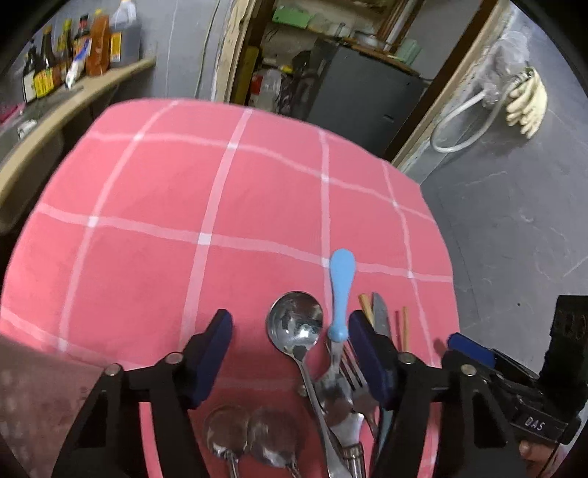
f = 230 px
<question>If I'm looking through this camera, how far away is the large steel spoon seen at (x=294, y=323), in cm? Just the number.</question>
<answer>14</answer>
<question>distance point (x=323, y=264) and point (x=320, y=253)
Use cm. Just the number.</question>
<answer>1</answer>
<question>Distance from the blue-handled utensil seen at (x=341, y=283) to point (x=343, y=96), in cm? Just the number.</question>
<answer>99</answer>
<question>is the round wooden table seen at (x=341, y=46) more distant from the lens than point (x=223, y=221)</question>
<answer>Not in the image.</answer>
